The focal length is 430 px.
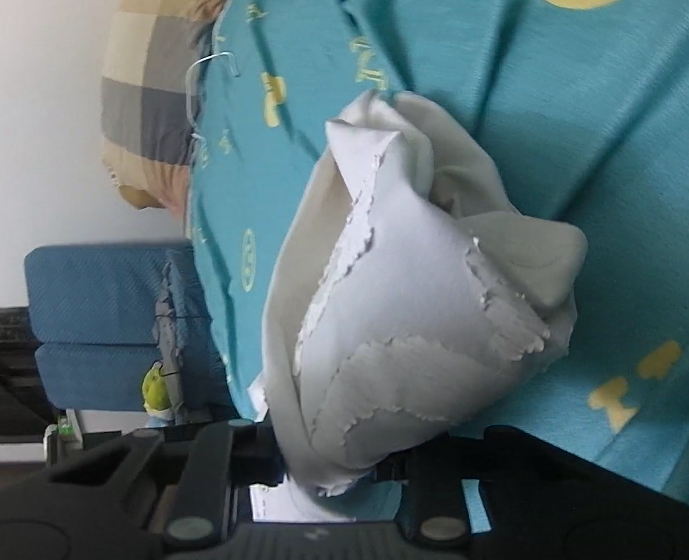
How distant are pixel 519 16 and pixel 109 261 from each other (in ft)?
4.677

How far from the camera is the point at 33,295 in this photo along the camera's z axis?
4.007ft

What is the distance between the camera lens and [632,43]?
121mm

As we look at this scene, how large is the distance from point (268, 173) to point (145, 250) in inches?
41.53

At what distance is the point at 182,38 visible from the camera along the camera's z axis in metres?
0.773

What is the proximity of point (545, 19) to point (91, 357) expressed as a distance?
5.327 ft

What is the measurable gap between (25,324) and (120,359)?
1.589 ft

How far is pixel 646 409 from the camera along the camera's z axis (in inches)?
4.41

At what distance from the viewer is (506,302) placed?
7.3cm

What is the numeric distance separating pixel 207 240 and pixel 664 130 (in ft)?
2.225

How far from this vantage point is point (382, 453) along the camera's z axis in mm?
85

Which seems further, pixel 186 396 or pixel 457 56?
pixel 186 396

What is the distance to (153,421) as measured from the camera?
1313 mm

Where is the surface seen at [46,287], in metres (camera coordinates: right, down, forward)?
(-1.024, 0.013, 1.231)

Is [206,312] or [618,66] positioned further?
[206,312]

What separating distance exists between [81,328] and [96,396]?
30.8 centimetres

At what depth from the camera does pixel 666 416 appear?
4.10 inches

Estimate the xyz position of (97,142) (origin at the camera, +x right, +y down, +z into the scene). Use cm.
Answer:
(-72.9, -42.4, 109.0)

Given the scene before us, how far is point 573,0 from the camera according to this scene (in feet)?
0.490

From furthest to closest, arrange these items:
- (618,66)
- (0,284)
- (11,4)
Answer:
(0,284) → (11,4) → (618,66)

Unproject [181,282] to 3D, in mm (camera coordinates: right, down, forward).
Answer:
(-443, 5, 1120)

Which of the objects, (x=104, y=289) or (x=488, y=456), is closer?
(x=488, y=456)

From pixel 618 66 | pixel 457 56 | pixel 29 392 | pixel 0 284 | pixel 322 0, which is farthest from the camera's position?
pixel 29 392
